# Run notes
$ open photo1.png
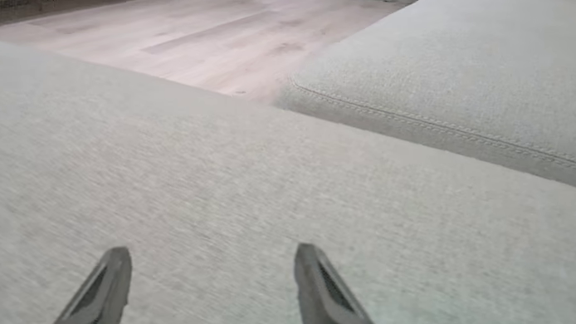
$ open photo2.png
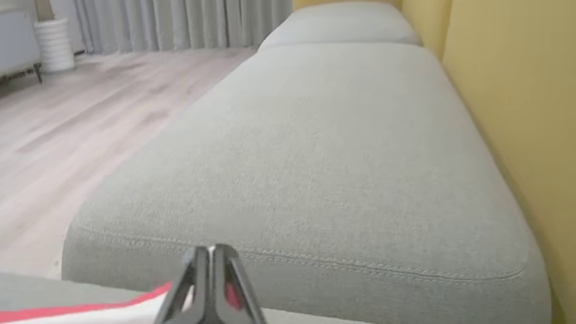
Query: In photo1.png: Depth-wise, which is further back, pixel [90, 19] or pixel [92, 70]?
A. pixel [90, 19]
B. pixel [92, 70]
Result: A
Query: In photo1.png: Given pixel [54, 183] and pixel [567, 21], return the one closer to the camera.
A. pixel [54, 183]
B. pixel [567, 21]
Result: A
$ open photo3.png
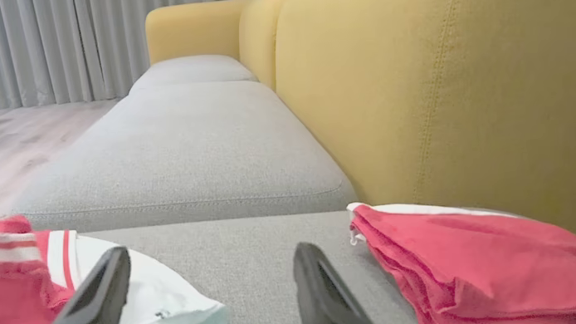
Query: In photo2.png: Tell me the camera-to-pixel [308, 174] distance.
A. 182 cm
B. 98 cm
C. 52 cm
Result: C
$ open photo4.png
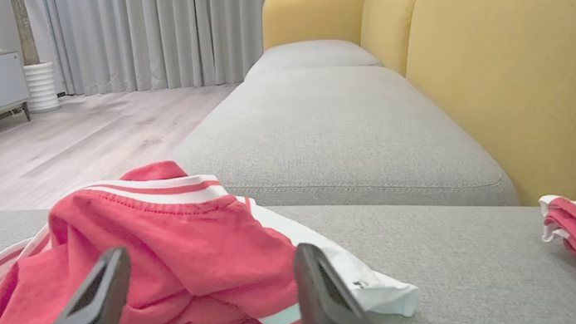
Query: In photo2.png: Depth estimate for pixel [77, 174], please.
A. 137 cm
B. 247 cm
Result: A
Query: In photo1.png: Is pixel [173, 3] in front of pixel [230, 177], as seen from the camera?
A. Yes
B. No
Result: B
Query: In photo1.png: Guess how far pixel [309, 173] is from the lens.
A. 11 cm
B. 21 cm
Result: B
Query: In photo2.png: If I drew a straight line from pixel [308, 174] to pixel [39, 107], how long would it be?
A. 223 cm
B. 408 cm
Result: A
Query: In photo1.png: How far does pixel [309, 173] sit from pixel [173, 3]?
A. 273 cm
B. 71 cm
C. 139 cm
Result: A
